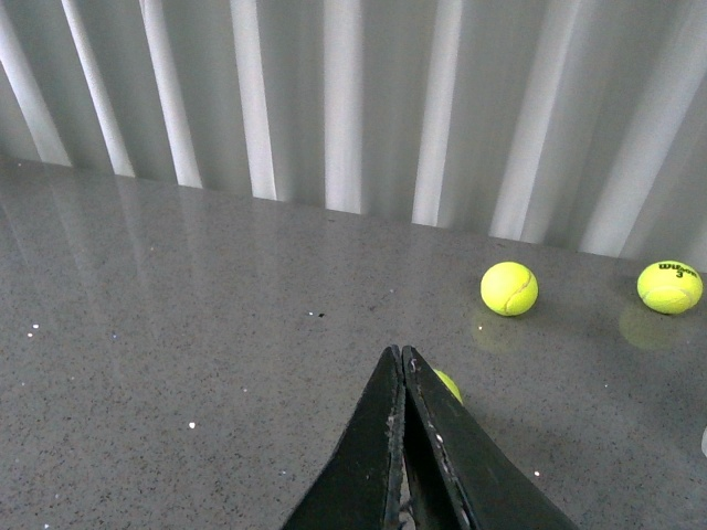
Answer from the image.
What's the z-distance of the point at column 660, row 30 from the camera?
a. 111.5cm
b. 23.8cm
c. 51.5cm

c.

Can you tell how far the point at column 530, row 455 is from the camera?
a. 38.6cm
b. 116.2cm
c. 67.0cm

a.

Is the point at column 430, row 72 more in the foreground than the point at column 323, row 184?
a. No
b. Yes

b.

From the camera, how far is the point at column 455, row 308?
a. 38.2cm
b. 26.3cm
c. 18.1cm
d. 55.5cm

d.

